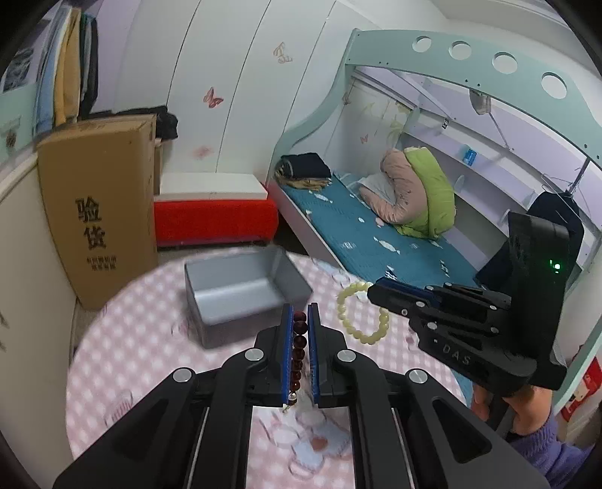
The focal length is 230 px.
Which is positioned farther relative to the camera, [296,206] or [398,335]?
[296,206]

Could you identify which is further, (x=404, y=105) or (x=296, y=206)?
(x=404, y=105)

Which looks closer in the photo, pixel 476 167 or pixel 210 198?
pixel 210 198

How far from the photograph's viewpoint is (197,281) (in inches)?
11.65

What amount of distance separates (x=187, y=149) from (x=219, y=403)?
5.074 feet

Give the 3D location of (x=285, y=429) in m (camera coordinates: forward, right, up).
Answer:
(0.204, -0.019, -0.197)

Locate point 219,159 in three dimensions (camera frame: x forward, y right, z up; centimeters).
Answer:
(139.3, -55.4, 61.8)

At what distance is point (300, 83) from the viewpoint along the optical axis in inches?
49.29

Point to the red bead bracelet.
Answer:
(298, 347)

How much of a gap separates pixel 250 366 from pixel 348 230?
1209mm

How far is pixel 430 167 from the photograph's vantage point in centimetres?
137.2

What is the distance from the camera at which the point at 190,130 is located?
3.850 feet

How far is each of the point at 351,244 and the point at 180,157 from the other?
1174 mm

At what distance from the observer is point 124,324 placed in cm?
23.0

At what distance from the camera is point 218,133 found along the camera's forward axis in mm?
1275

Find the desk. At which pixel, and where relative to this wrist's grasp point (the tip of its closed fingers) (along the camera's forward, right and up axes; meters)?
(124,338), offset (0.085, -0.226, -0.075)

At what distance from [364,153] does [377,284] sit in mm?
1956

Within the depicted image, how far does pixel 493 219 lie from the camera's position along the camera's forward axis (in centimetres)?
124.0

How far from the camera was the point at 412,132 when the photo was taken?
1807mm
